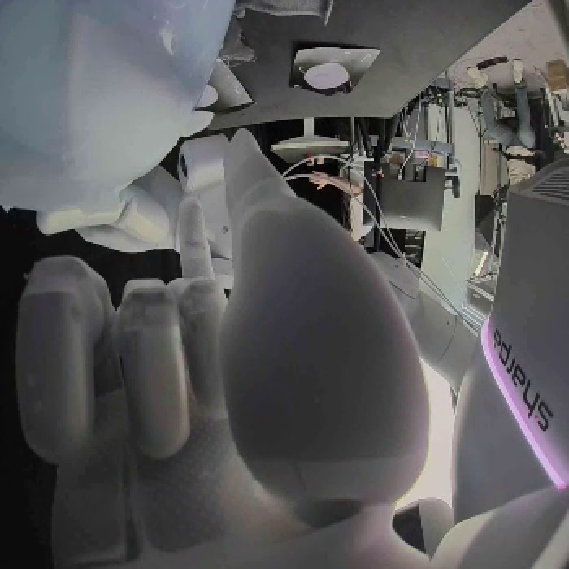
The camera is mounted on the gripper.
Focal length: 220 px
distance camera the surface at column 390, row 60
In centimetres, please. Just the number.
26.9
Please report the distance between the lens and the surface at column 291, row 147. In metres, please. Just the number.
1.454
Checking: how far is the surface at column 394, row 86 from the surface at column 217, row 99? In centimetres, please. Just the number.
37.4
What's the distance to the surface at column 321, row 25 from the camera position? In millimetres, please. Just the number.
203
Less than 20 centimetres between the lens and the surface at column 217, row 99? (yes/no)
No.
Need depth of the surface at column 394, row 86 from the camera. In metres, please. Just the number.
0.357
